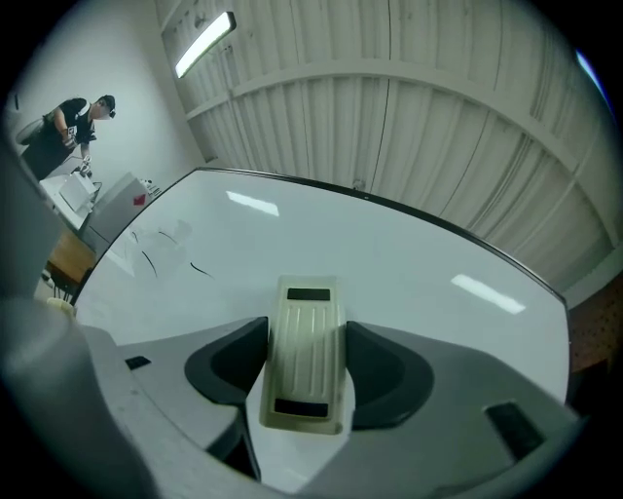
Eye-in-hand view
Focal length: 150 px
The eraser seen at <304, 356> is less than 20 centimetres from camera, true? Yep
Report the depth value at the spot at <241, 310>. Roughly 12.3 centimetres
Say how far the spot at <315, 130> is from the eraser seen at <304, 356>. Roughly 154.0 centimetres
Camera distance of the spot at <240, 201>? Roughly 23.9 centimetres
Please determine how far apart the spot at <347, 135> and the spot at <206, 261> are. Roughly 136.7 centimetres
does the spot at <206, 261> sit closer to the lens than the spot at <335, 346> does Nope
